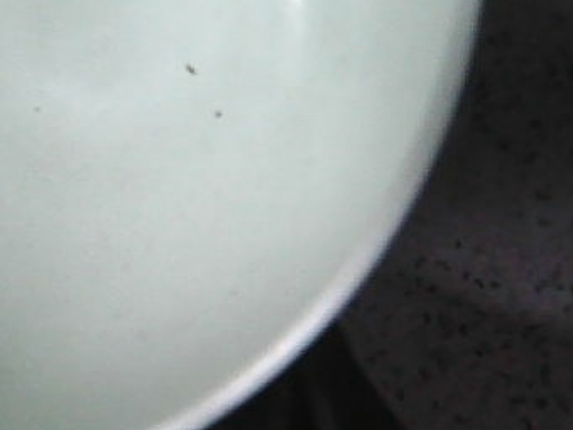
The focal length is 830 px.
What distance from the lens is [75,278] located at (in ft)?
0.451

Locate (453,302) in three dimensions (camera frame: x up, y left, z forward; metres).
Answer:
(-0.015, -0.029, 0.143)

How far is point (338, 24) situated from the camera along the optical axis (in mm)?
131

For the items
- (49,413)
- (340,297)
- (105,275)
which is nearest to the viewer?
(340,297)

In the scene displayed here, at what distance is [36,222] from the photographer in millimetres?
144

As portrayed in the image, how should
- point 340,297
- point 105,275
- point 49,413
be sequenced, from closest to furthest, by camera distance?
point 340,297 → point 49,413 → point 105,275

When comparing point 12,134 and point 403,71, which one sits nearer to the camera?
point 403,71

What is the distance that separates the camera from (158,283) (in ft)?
0.432

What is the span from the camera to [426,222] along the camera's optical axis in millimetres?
144

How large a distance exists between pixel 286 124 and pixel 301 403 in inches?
2.25

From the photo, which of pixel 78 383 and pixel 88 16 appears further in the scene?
pixel 88 16

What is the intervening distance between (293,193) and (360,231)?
0.038 metres

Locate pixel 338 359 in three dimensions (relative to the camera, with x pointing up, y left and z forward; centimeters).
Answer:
(-1.7, -0.6, 10.2)

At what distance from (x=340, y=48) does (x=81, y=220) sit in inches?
2.10

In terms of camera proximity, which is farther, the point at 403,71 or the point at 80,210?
the point at 80,210

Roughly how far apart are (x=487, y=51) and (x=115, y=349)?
79 millimetres

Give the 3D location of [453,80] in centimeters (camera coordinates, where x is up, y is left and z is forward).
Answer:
(1.4, -1.8, 8.8)

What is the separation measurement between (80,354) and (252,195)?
0.036 m

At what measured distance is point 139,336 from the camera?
122 millimetres

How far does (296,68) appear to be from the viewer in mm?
139

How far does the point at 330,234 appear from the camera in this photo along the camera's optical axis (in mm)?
102

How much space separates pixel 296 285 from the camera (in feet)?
0.331
